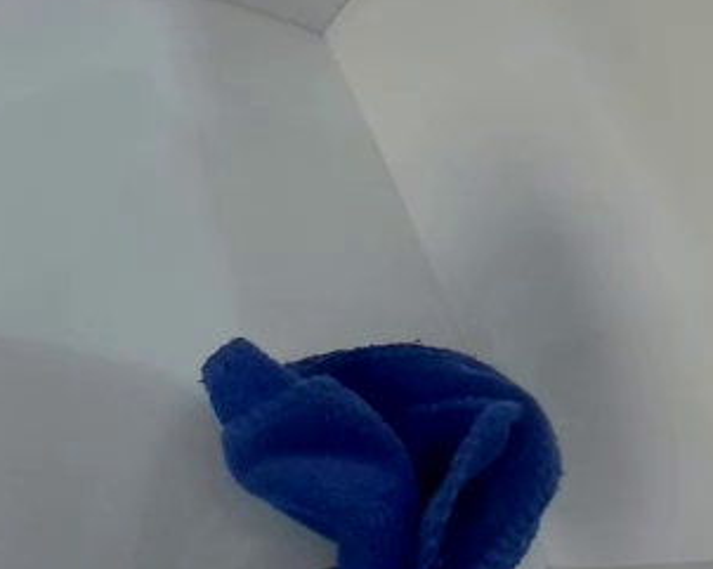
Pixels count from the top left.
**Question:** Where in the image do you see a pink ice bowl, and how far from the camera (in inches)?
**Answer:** No pink ice bowl in view, so I can't say.

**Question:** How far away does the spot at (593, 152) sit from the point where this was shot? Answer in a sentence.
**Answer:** The depth of the spot at (593, 152) is 4.9 inches.

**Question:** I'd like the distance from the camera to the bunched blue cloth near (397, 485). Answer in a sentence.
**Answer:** From where the picture was taken, the bunched blue cloth near (397, 485) is about 2.8 inches away.

